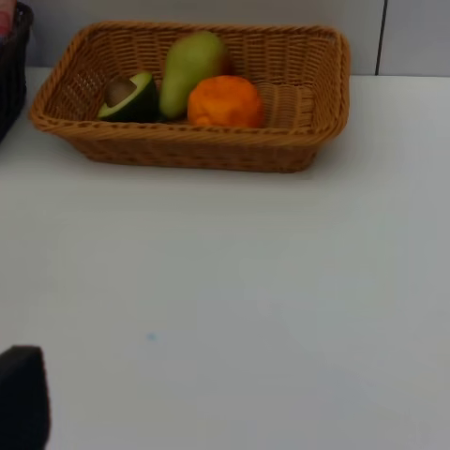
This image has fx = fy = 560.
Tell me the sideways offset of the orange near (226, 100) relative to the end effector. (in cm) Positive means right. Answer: -3.0
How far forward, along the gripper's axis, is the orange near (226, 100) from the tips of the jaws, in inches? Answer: 17.3
